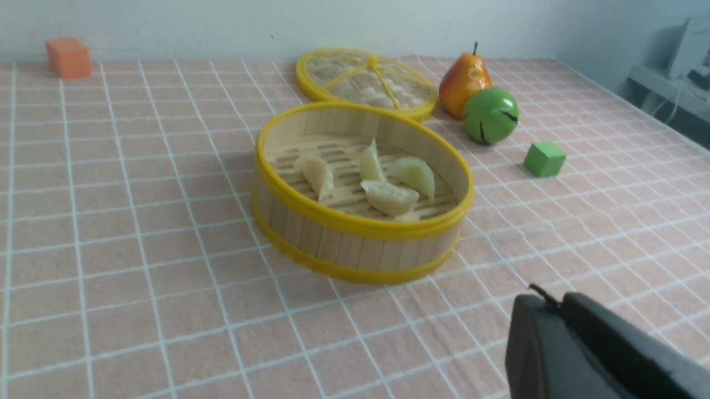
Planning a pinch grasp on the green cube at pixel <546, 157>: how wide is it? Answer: 0.048 metres.
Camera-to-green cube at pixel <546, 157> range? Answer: 0.663 metres.
